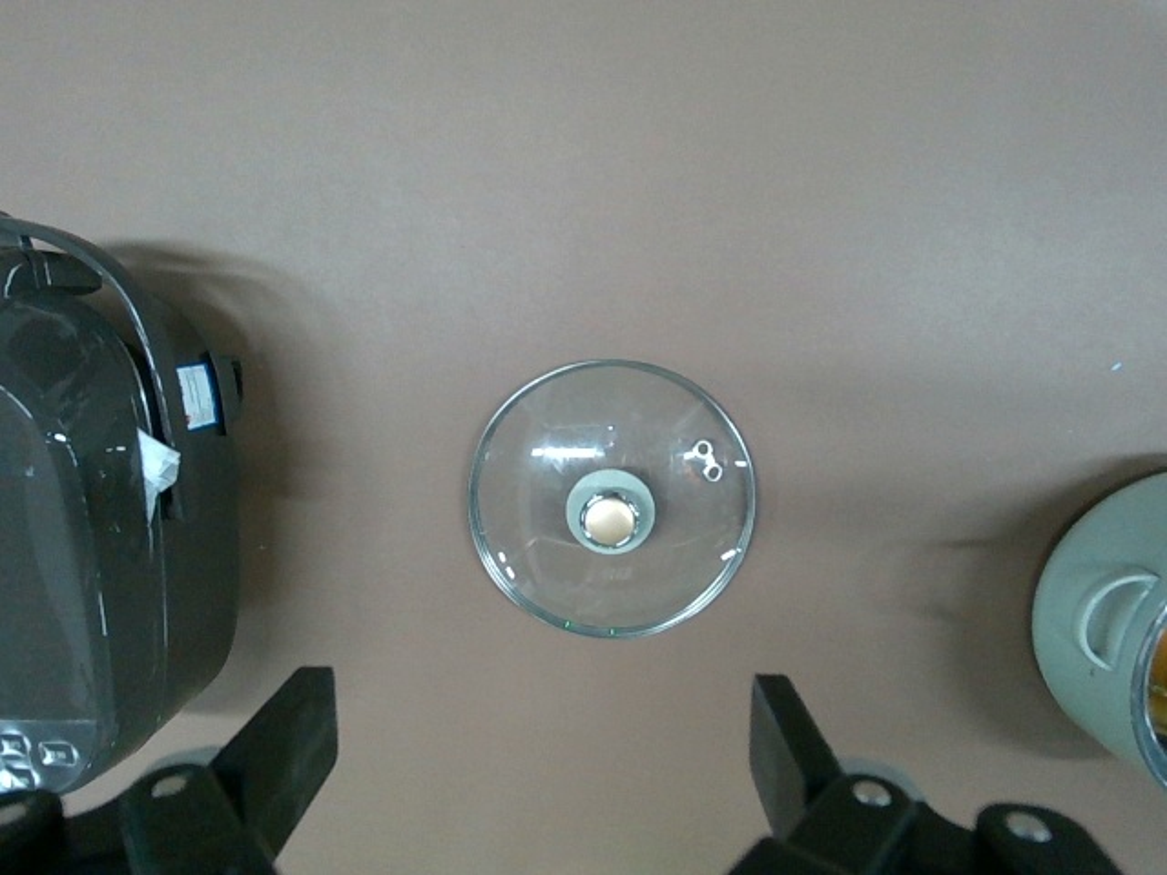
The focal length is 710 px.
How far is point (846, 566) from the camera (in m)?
0.599
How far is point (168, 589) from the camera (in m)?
0.475
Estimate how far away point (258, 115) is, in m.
0.556
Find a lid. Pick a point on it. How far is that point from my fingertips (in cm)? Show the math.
Where the fingertips would meet: at (544, 712), depth ≈ 16.4 cm
Lid: at (613, 487), depth ≈ 54.8 cm
Forward = object depth - fingertip depth = 54.8 - 16.4 = 38.4 cm
Right of the fingertips ≈ 2.9 cm
Down from the fingertips ≈ -3.0 cm
Total distance = √(forward² + right² + down²) = √(38.4² + 2.9² + (-3.0)²) = 38.6 cm
